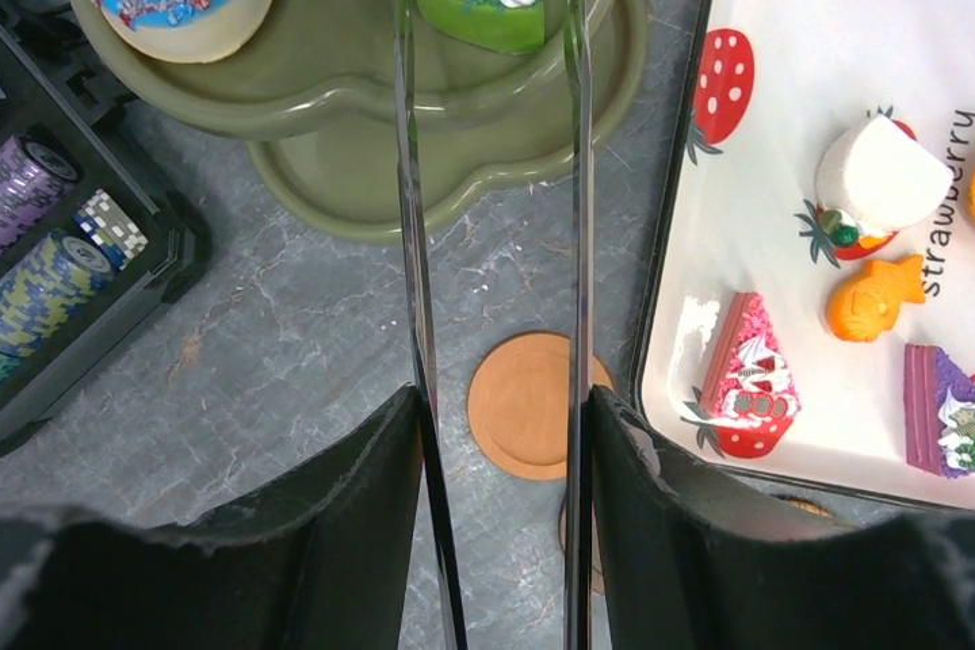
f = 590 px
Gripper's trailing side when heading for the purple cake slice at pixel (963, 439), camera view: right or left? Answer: Left
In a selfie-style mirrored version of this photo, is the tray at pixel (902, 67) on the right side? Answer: No
